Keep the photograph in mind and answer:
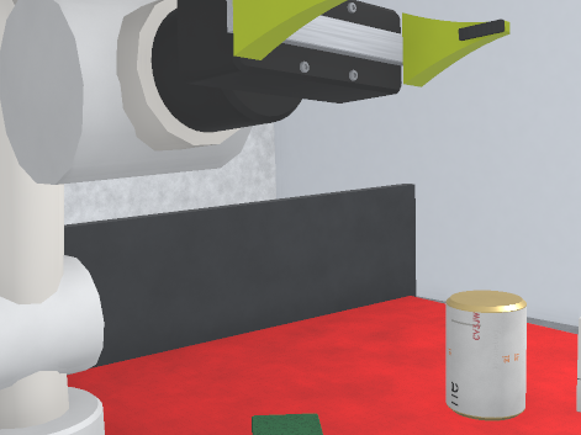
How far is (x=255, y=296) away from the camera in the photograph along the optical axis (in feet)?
3.567

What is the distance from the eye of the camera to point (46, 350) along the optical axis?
26.61 inches

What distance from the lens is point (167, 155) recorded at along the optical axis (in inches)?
18.67

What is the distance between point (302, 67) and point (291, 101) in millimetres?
56

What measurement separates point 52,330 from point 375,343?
0.470m

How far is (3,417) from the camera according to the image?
0.678 m

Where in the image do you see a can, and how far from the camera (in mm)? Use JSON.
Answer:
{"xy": [486, 354], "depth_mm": 758}

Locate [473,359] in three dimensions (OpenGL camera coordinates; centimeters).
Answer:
(16.9, -13.2, -76.4)

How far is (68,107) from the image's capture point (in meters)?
0.429

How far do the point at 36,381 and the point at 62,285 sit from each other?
8.5 centimetres

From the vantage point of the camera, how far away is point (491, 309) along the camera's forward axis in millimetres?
754

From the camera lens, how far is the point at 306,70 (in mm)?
366

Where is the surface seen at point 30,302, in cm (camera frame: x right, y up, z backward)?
(-21.9, -7.2, -66.8)

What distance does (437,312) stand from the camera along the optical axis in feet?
3.824
